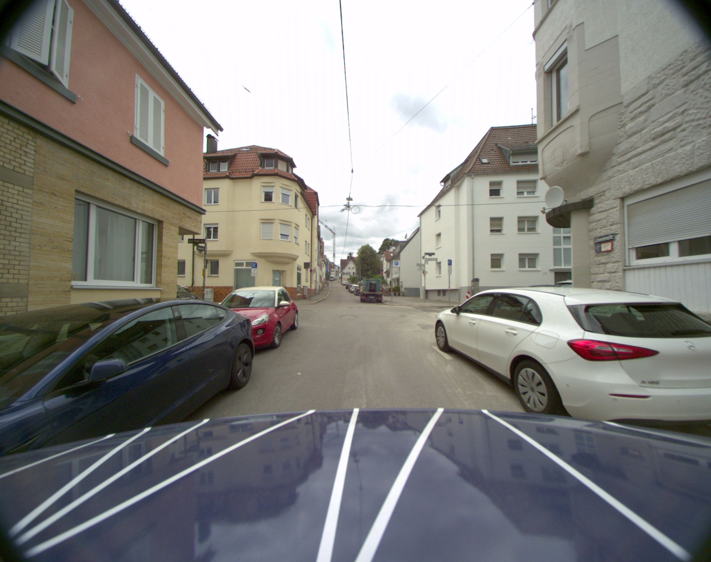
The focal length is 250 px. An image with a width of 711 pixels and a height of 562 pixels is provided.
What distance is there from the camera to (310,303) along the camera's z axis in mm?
21713

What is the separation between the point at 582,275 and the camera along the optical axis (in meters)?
6.18

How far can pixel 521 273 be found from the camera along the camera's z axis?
18.3 meters

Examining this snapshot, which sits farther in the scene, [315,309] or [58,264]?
[315,309]

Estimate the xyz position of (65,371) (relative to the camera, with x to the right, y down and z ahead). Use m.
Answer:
(-2.00, 0.60, 1.71)

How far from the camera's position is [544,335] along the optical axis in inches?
108

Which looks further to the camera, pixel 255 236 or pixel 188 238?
pixel 255 236

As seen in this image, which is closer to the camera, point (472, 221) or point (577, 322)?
point (577, 322)

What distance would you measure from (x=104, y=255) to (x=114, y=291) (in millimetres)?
919

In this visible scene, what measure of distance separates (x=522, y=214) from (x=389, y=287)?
83.9 ft

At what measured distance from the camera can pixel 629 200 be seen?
5217mm

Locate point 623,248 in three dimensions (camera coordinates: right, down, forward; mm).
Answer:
(5741, -758, 5381)

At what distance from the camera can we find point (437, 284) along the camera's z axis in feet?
80.4

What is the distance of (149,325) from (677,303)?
809 centimetres

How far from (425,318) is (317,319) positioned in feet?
16.5

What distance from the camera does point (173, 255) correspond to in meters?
7.75

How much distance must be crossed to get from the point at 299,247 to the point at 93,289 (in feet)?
56.3

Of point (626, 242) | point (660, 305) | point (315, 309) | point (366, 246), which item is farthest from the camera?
point (366, 246)

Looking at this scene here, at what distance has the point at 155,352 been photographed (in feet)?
8.38

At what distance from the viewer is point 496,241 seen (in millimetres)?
18613

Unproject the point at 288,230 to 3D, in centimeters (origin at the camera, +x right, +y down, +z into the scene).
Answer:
(-580, -454, 2115)

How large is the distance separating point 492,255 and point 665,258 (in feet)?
46.3

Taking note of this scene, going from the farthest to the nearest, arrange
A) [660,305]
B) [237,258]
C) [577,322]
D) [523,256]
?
1. [237,258]
2. [523,256]
3. [660,305]
4. [577,322]
